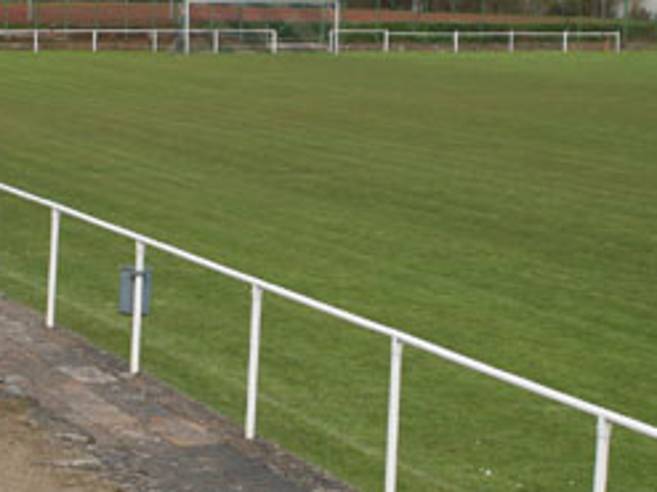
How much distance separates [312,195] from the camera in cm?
2274

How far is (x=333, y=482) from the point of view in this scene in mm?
9470

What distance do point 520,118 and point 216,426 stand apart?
24904mm

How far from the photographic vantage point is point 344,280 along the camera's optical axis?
54.5ft

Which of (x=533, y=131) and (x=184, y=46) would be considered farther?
(x=184, y=46)

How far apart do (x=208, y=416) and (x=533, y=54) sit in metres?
50.1

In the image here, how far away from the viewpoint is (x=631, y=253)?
18.7 meters

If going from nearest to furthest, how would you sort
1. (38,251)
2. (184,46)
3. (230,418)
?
(230,418)
(38,251)
(184,46)

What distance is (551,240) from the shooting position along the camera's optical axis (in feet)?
63.7

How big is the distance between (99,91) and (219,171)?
1425 centimetres

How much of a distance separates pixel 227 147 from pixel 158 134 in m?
2.21

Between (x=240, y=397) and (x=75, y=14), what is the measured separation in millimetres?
52771

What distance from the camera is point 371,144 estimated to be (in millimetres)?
29125

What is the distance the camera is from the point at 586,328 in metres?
14.7

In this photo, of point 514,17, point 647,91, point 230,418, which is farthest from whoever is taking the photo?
point 514,17

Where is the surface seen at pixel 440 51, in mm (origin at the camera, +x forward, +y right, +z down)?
(61132, 3775, -6589)

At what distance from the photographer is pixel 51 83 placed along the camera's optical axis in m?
40.5

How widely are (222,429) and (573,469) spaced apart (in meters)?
2.10

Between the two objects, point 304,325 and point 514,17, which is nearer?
point 304,325

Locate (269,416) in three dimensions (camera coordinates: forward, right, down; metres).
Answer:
(11.62, -0.38, 1.11)

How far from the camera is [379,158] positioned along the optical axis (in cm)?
2713

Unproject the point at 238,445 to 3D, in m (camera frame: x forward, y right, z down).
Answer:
(10.16, -0.52, 1.14)

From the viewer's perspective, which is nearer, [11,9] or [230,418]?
[230,418]
